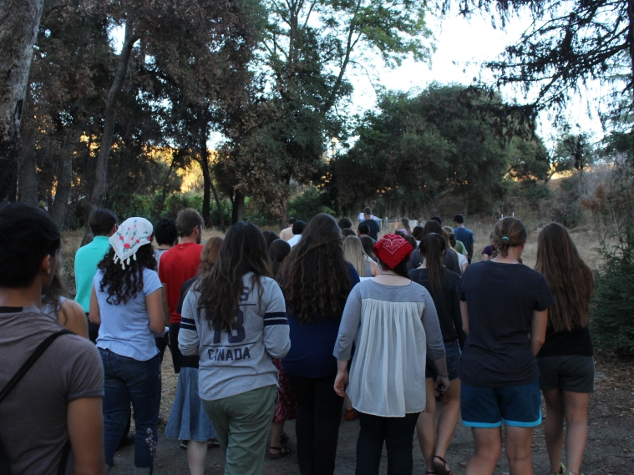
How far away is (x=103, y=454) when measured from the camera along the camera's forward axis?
5.79ft

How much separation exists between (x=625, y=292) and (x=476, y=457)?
416cm

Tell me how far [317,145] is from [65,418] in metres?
26.6

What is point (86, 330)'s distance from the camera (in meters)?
2.17

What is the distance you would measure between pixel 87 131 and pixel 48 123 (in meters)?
4.85

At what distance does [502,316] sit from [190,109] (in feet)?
78.2

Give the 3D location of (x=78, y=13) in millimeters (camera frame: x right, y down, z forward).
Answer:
(-7314, -6855, 17069)

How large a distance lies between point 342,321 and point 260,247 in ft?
2.21

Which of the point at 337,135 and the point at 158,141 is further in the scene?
the point at 337,135

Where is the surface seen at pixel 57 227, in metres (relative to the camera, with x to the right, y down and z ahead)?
(-0.86, -0.03, 1.85)

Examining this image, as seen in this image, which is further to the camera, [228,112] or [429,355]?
[228,112]

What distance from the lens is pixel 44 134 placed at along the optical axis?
1771cm

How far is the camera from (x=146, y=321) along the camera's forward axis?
3.58m

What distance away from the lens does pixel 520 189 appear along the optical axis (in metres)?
40.9

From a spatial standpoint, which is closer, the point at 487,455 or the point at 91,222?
the point at 487,455

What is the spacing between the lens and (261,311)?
10.3 feet

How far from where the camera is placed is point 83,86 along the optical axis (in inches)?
677

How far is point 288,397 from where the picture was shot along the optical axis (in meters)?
4.59

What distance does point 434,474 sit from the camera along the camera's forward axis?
4.10 meters

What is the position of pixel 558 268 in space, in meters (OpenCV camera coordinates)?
(1.63, 0.21, 3.75)

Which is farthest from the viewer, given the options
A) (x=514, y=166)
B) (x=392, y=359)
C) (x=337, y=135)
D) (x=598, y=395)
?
(x=514, y=166)

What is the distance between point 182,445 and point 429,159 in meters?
27.1

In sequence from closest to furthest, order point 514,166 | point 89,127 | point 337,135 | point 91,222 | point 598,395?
1. point 91,222
2. point 598,395
3. point 89,127
4. point 337,135
5. point 514,166
